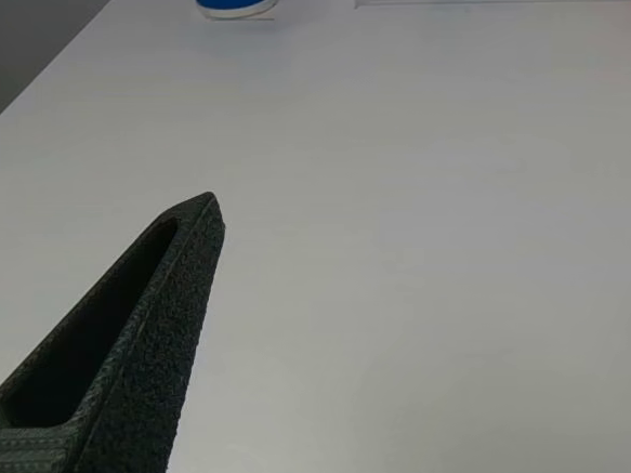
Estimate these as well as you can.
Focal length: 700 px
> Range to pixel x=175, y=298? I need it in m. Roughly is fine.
Approximately 0.10 metres.
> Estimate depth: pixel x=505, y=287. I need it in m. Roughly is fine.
Approximately 0.28 metres.
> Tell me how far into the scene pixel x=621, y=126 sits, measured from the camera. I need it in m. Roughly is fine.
Approximately 0.36 metres.
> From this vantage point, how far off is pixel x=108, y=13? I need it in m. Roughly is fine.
Approximately 0.57 metres.
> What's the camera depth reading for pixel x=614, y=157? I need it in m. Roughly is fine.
Approximately 0.34 metres.
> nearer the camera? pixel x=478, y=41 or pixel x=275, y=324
Pixel x=275, y=324.
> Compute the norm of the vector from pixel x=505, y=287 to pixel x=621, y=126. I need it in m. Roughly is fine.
Approximately 0.14 metres.
